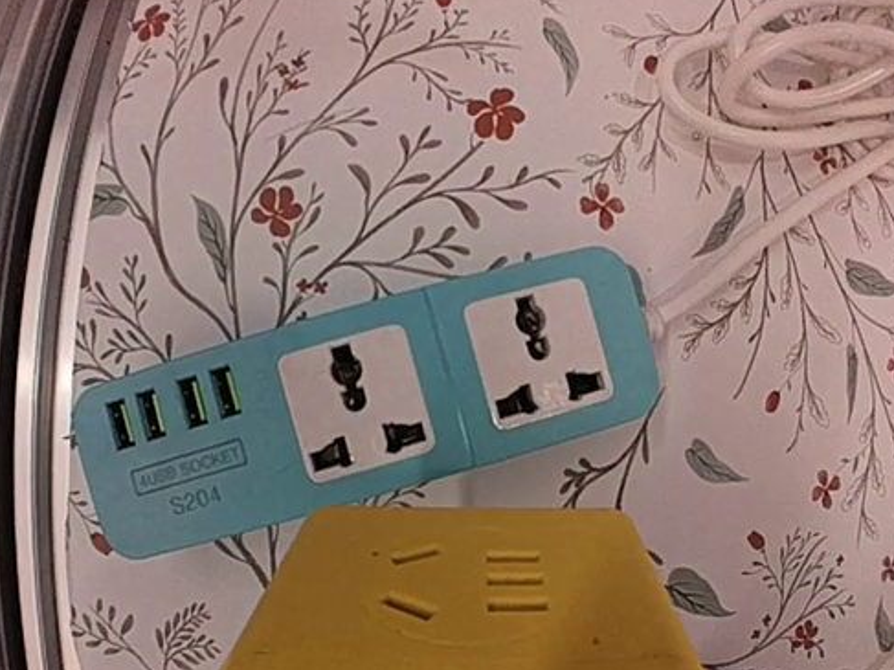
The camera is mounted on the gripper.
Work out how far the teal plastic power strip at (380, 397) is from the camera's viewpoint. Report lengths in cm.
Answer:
15.8
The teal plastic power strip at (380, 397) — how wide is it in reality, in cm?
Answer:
4.7
